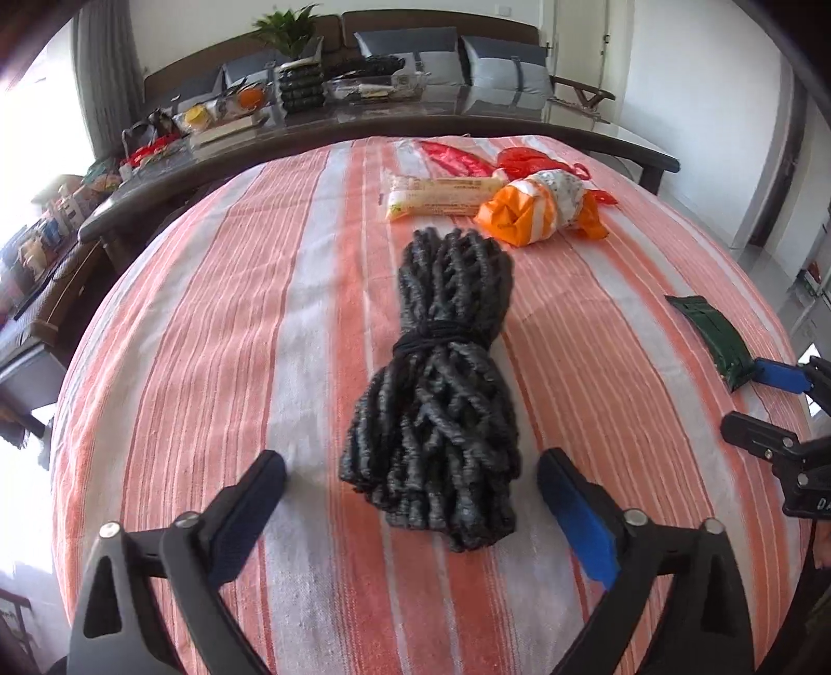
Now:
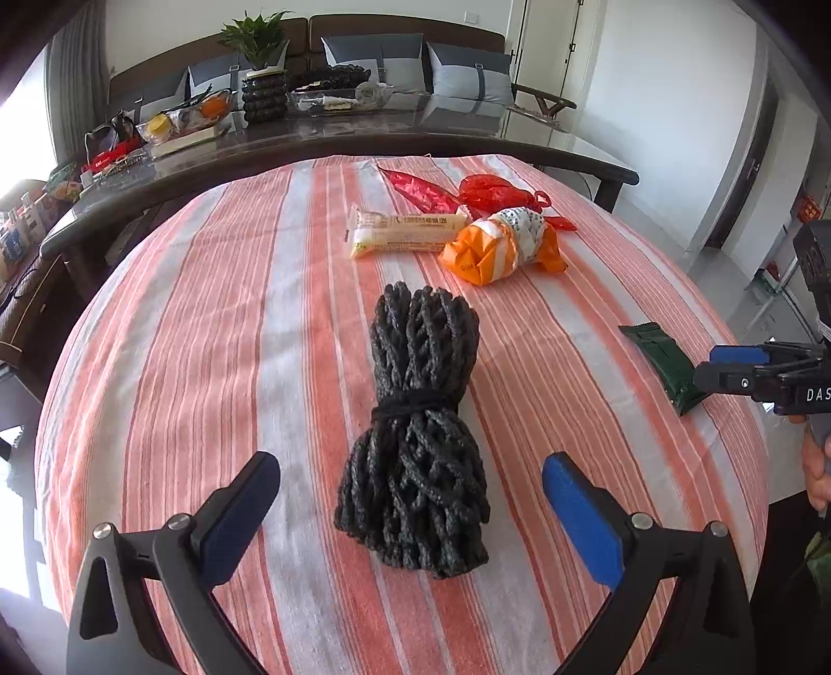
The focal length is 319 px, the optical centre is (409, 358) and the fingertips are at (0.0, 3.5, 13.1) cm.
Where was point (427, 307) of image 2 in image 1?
[456, 245]
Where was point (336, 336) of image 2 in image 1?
[365, 290]
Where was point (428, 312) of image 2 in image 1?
[457, 250]
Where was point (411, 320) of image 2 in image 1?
[439, 259]
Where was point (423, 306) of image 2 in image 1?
[451, 245]
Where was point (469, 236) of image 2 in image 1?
[505, 195]
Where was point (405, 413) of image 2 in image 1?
[426, 347]
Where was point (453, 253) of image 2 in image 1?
[489, 212]
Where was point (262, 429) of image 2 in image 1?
[279, 378]
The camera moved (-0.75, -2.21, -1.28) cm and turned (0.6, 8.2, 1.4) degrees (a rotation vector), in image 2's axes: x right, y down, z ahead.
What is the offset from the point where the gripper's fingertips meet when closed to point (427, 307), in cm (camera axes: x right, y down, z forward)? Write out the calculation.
Match in image 1: (456, 245)
Lens distortion: small
Without the rotation = (456, 245) rotated by (-0.6, -8.2, -1.4) degrees = (407, 249)
Disparity in y = 249 - 307 = -58 px
Pixels from centre = 249 - 358 = -109 px
Depth = (focal length · move down - pixels from centre · move ahead) / disparity = (319 · (-2.21) - (-109) · (-1.28)) / (-58) = (-704.99 - 139.52) / (-58) = -844.51 / (-58) = 14.6 cm
Right of the camera = (x - centre x) · depth / focal length = (427 - 409) · 14.6 / 319 = 0.8 cm
Down from the camera = (y - centre y) · depth / focal length = (307 - 358) · 14.6 / 319 = -2.3 cm
From the fingertips = (right, down, depth) - fingertips = (0.8, -2.3, 14.6) - (0.0, 3.5, 13.1) = (0.8, -5.8, 1.5) cm
Would the fingertips close on that exact spot? no
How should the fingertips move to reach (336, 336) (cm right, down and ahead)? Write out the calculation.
Match in image 1: (365, 290)
Lens distortion: small
Without the rotation = (365, 290) rotated by (-0.6, -8.2, -1.4) degrees = (316, 293)
Disparity in y = 293 - 336 = -43 px
Pixels from centre = 293 - 358 = -65 px
Depth = (focal length · move down - pixels from centre · move ahead) / disparity = (319 · (-2.21) - (-65) · (-1.28)) / (-43) = (-704.99 - 83.2) / (-43) = -788.19 / (-43) = 18.3 cm
Right of the camera = (x - centre x) · depth / focal length = (336 - 409) · 18.3 / 319 = -4.2 cm
Down from the camera = (y - centre y) · depth / focal length = (336 - 358) · 18.3 / 319 = -1.3 cm
From the fingertips = (right, down, depth) - fingertips = (-4.2, -1.3, 18.3) - (0.0, 3.5, 13.1) = (-4.2, -4.8, 5.2) cm
Would the fingertips close on that exact spot? no
